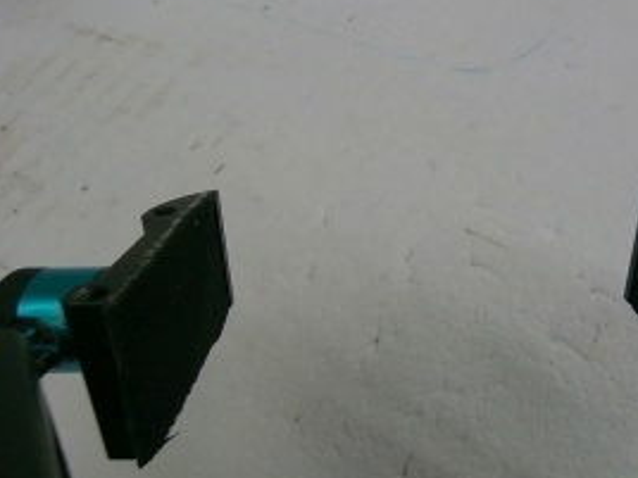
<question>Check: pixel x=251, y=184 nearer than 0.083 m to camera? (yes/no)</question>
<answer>no</answer>
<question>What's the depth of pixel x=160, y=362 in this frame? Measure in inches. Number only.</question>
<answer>3.3</answer>
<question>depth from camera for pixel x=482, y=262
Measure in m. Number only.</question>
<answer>0.136</answer>
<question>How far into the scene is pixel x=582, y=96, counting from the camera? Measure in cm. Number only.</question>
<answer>16.6</answer>
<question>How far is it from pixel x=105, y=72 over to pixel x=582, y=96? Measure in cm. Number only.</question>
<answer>17.4</answer>
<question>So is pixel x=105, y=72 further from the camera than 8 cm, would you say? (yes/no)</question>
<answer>yes</answer>
